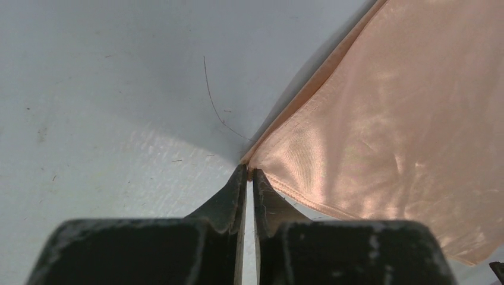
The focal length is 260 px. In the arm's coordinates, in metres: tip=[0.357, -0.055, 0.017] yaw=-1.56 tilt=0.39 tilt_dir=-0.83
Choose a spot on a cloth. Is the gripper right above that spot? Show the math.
Cloth: at (380, 148)
Going straight down, the gripper lands at: (247, 166)
Offset right in the picture ≈ 0.098 m
Offset up in the picture ≈ -0.007 m (as if seen from straight overhead; perspective puts the point's pixel above the landing spot)
Picture right, in the arm's axes = (cos(yaw), sin(yaw)) = (cos(-1.56), sin(-1.56)) = (0.011, -1.000)
Picture up, in the arm's axes = (-sin(yaw), cos(yaw)) = (1.000, 0.011)
Move = offset right × picture right + offset up × picture up = 0.098 × (0.011, -1.000) + (-0.007) × (1.000, 0.011) = (-0.006, -0.098) m
Target = tip + move = (0.357, -0.055) + (-0.006, -0.098) = (0.351, -0.153) m
Length of the move = √((-0.006)² + (-0.098)²) = 0.098 m
Lined up (within 0.02 m)? 0.098 ≥ 0.02, so no
